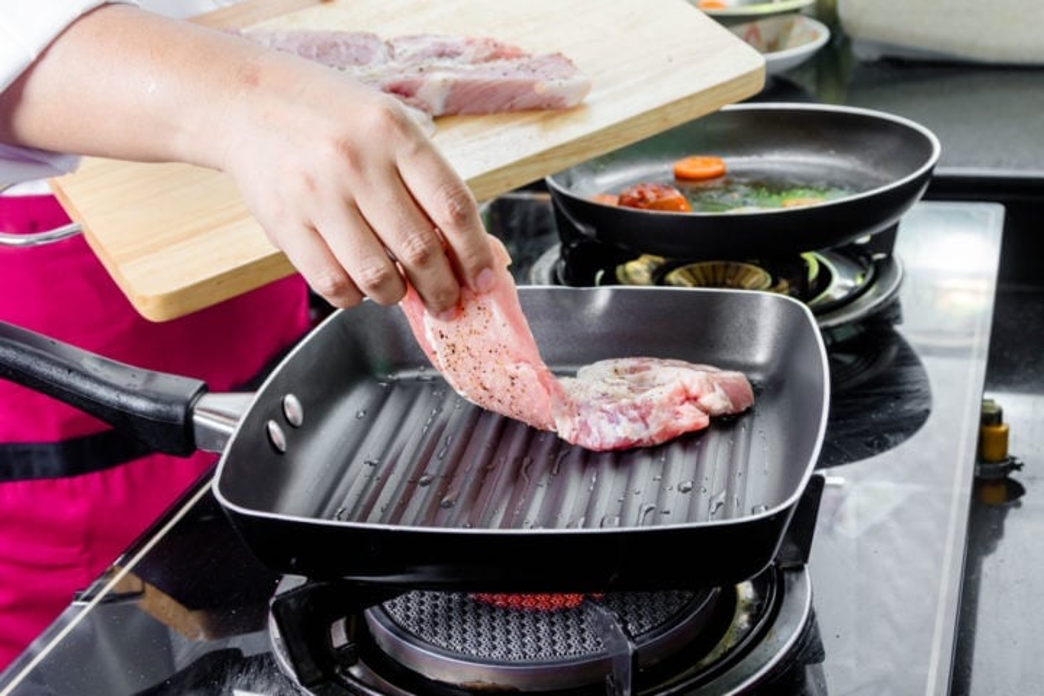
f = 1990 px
- What is the longest dimension of the gas burner at (796, 279)? Answer in a sentence.
- In real life, the gas burner at (796, 279) is about 21.0cm long.
- Which of the cooking utensil at (759, 155) and the raw meat slice at (569, 400) is at the greater distance from the camera? Answer in a sentence.
- Of the cooking utensil at (759, 155) and the raw meat slice at (569, 400), the more distant from the viewpoint is the cooking utensil.
- Please tell me whether the gas burner at (796, 279) or the white bowl at (783, 39) is farther from the camera. Answer in a sentence.
- Ranking the gas burner at (796, 279) and the white bowl at (783, 39) by depth, the farther comes out as the white bowl.
- How far is the black grill pan at (518, 477) from where the picture was taken? Answer in a sentence.
- From the lens, the black grill pan at (518, 477) is about 92.5cm away.
